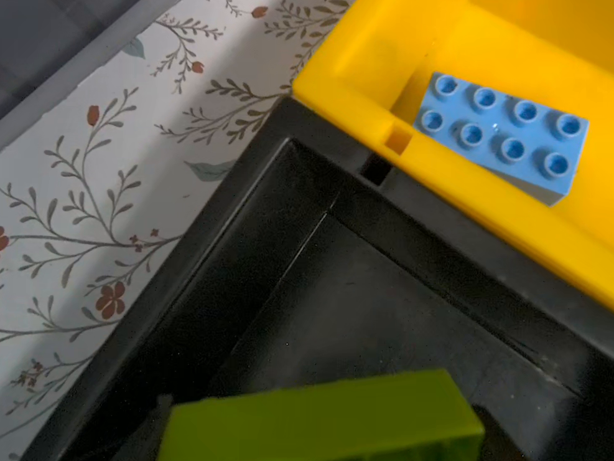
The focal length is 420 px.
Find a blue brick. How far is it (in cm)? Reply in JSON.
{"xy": [517, 137], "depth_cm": 16.4}
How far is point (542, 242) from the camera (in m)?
0.102
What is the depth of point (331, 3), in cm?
22.2
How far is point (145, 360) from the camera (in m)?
0.115
